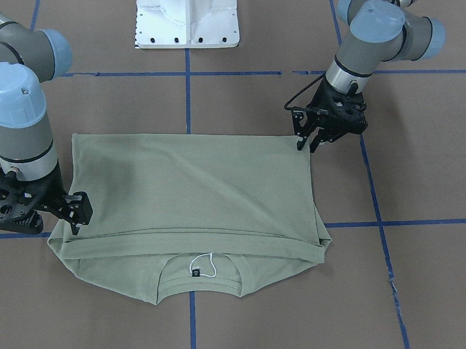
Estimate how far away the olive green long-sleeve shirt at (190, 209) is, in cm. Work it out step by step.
Endpoints: (190, 134), (190, 284)
Physical size ≈ 32.8 cm
Size in pixels = 284 - 134 = 150 px
Focal length ≈ 410 px
Depth = focal length × physical size / size in pixels = 410 × 32.8 / 150 = 89.7 cm
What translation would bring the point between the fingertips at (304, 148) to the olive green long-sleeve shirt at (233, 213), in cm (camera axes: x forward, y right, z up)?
-6.3, -16.3, -13.9
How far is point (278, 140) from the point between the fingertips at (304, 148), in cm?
6.2
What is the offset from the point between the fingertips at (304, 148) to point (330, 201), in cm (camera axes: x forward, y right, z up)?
-3.0, 5.0, -11.5
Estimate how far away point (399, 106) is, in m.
0.986
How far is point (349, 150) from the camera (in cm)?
92.9
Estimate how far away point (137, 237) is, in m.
0.809
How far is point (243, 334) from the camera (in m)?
0.757
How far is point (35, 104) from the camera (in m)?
0.493
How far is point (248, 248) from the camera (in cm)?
81.0
